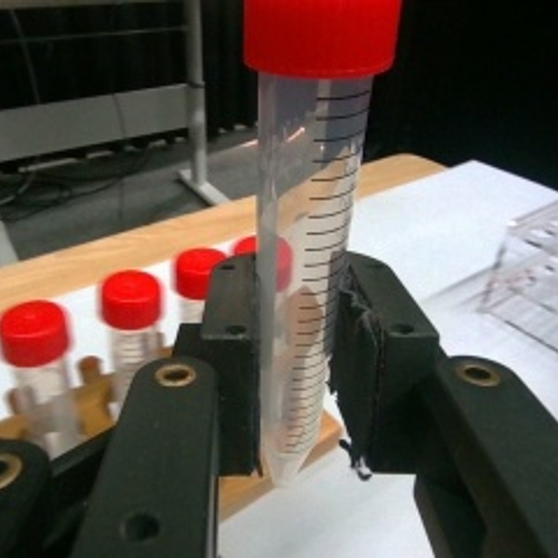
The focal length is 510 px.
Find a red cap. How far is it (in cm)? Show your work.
Position in the image: (319, 40)
Edge pixels: (245, 39), (396, 39)
Size in pixels = 396 - 245 = 151 px
Actual size ≈ 1.9 cm
Distance from the camera = focal length × actual size / size in pixels = 510 × 1.9 / 151 = 6.4 cm
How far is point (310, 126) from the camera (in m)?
0.07
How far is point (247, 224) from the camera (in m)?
0.51
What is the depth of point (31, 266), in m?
0.44
